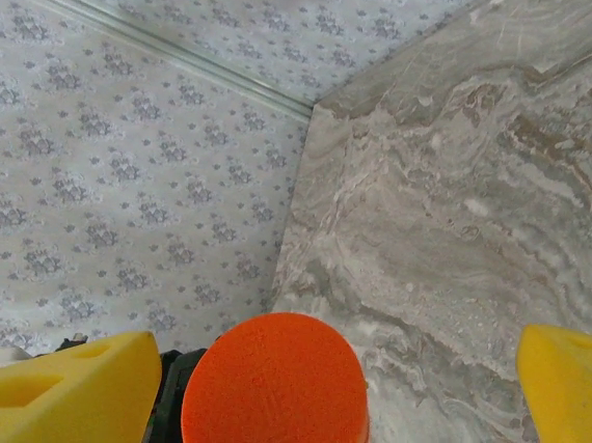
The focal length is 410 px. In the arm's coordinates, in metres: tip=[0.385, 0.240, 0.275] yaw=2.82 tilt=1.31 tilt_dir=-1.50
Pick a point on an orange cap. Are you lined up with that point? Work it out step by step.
Orange cap: at (275, 381)
Going straight down, the gripper lands: right of the picture
Offset right in the picture ≈ -0.027 m
Offset up in the picture ≈ -0.002 m
Picture right, in the arm's axes = (cos(yaw), sin(yaw)) = (cos(2.82), sin(2.82)) = (-0.949, 0.316)
Picture up, in the arm's axes = (-sin(yaw), cos(yaw)) = (-0.316, -0.949)
Move = offset right × picture right + offset up × picture up = -0.027 × (-0.949, 0.316) + (-0.002) × (-0.316, -0.949) = (0.026, -0.007) m
New position = tip + move = (0.385, 0.240) + (0.026, -0.007) = (0.411, 0.233) m
Length of the move = √(0.026² + (-0.007)²) = 0.027 m
Lined up (within 0.02 m)? 0.027 ≥ 0.02, so no
